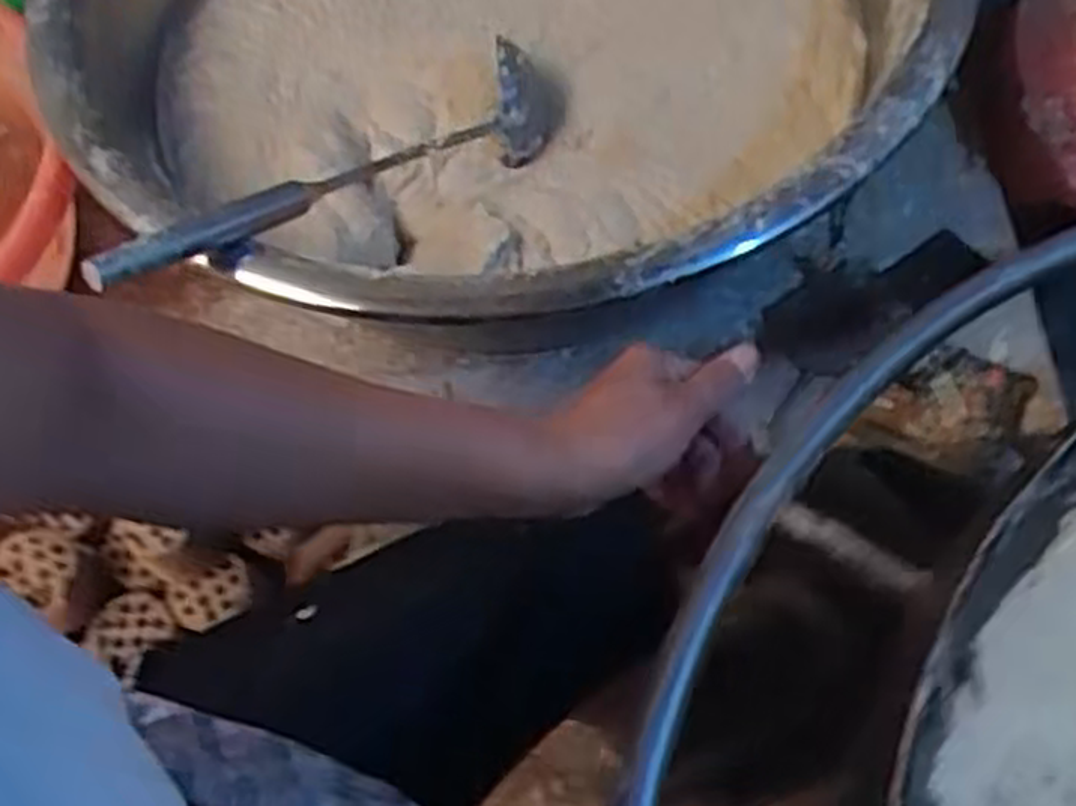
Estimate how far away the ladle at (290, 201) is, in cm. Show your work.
Edge pixels: (92, 291), (527, 54)
Real size ≈ 30.5 cm
Size in the image = √((527 - 92)² + (291 - 54)²) = 495 px
Focal length ≈ 1130 px
Depth = focal length · real size / size in the image = 1130 · 30.5 / 495 = 69.6 cm
